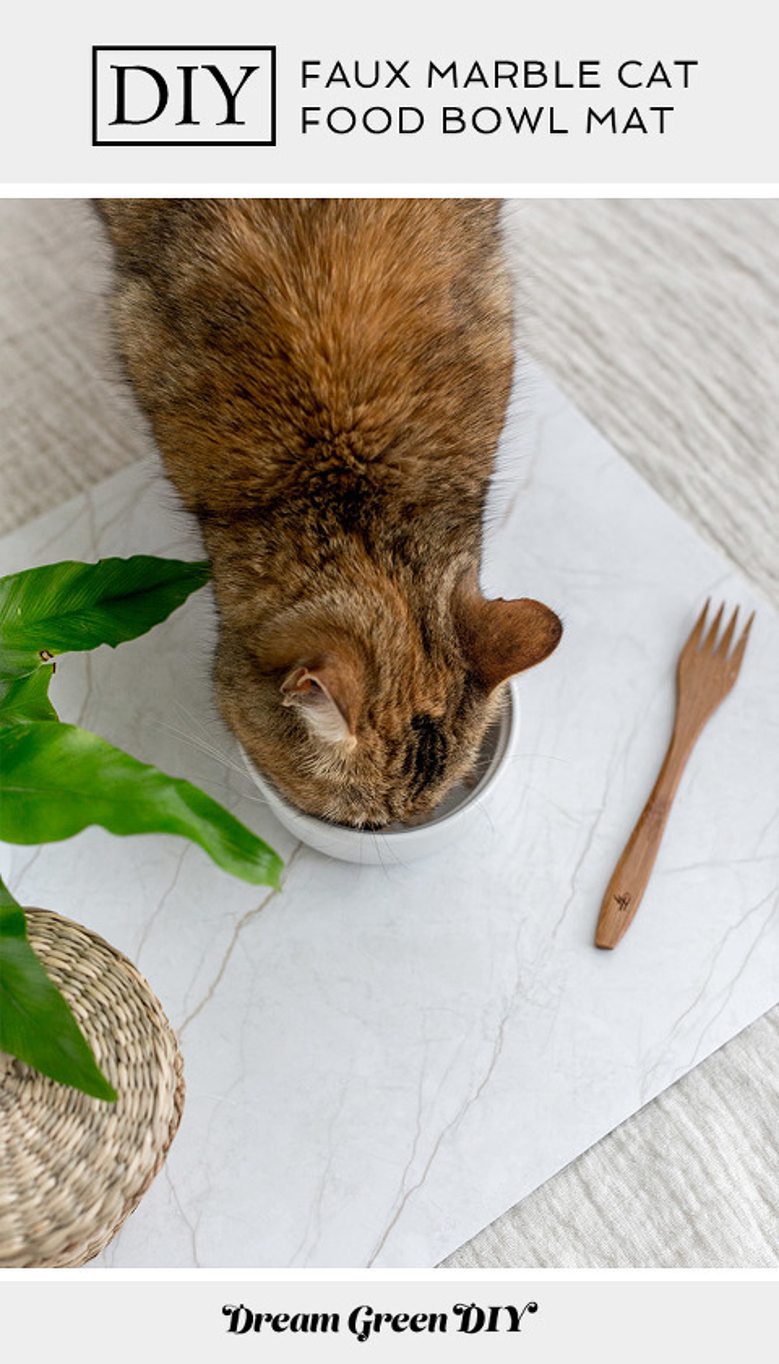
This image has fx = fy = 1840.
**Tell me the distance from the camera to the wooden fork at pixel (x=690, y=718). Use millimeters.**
863

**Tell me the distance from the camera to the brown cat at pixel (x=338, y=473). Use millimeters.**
776

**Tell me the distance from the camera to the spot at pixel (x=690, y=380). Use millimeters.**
943

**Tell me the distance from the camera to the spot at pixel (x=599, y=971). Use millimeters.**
828

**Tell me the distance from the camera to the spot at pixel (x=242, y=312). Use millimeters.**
776

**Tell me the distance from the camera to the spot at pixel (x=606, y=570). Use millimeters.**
893

